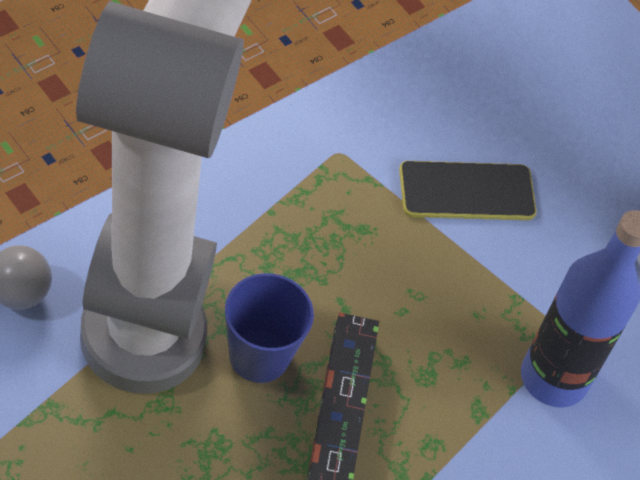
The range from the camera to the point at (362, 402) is 1.81 m.
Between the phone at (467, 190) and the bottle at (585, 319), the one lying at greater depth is the phone.
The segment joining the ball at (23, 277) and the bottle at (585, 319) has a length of 0.57 m.
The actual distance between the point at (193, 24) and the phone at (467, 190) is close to 0.67 m.
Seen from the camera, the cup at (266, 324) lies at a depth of 1.87 m.
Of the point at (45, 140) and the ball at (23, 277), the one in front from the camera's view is the ball at (23, 277).
